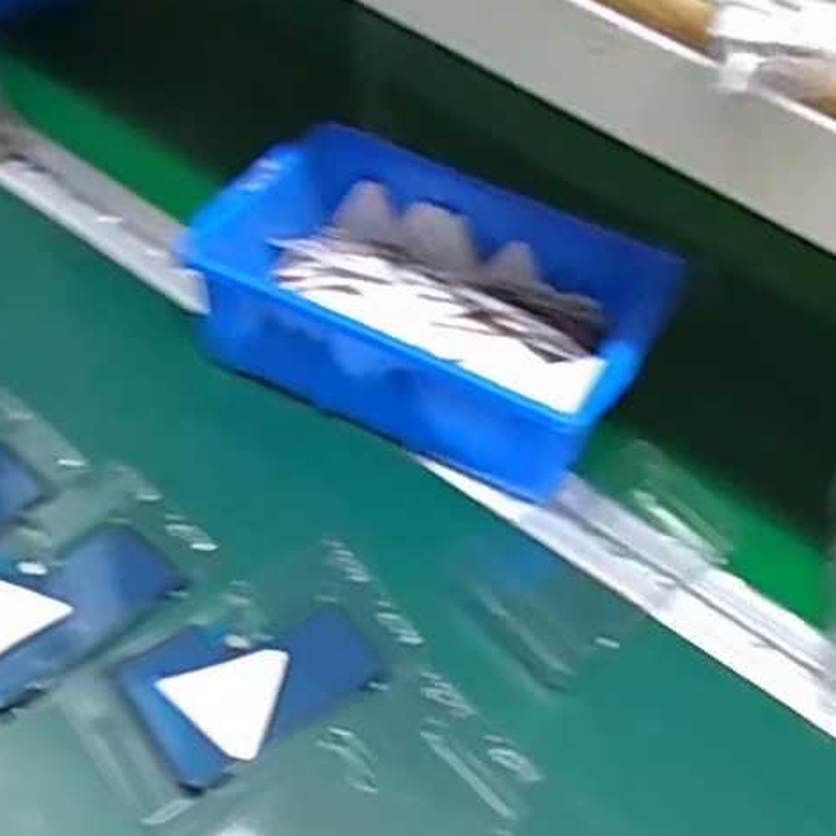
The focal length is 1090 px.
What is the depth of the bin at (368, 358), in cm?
52.4
